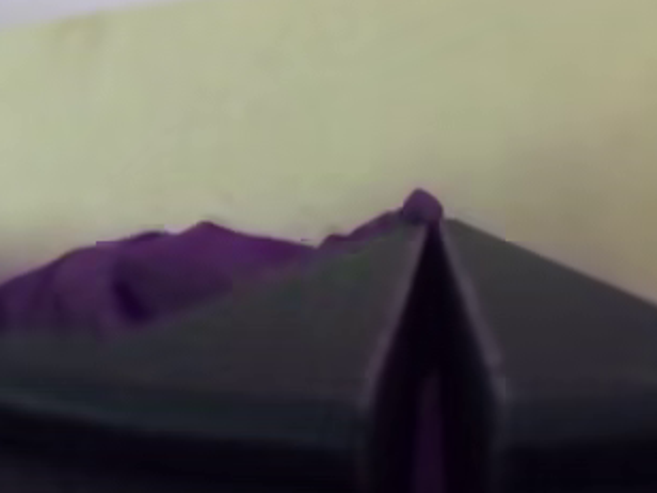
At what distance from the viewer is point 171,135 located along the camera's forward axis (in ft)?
0.963

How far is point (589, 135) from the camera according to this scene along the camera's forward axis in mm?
220

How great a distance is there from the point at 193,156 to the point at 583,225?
0.497 ft

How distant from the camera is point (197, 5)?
31.0cm

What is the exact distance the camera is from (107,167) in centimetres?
30.5

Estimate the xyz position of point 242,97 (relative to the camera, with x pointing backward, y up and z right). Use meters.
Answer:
(-0.284, 0.058, -0.034)

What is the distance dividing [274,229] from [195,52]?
0.305 ft

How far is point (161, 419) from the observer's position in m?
0.042

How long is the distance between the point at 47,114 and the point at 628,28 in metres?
0.260

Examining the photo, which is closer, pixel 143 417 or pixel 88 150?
pixel 143 417

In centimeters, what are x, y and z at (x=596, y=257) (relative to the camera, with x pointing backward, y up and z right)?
(-21.1, -0.5, 7.9)

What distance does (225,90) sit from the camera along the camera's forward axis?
0.948ft

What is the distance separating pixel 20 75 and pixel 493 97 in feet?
0.810

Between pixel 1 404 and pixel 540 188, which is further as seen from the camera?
pixel 540 188

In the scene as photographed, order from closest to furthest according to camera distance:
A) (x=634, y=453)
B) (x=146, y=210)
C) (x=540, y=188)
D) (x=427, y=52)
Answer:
(x=634, y=453)
(x=540, y=188)
(x=427, y=52)
(x=146, y=210)

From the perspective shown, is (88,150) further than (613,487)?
Yes

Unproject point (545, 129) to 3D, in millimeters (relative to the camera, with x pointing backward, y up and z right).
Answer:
(-227, 37, 70)

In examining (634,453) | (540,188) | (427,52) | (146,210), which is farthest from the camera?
(146,210)

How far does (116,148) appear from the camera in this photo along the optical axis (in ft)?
1.002

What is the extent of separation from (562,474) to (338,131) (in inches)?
8.95

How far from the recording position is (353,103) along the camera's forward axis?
261mm

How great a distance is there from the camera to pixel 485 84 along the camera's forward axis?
0.790ft
